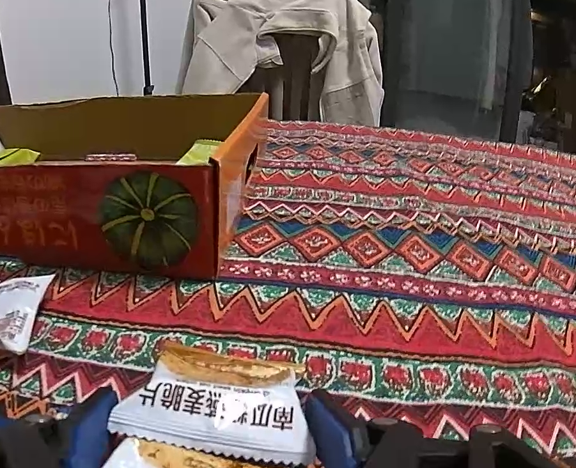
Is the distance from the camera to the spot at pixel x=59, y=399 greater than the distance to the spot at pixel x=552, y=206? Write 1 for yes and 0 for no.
0
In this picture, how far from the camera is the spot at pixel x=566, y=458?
6.1 in
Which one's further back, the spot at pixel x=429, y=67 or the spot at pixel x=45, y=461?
the spot at pixel x=429, y=67
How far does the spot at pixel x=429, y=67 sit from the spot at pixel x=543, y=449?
82.1 in
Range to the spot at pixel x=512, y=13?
68.9 in
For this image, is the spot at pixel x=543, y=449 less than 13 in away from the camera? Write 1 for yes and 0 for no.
1
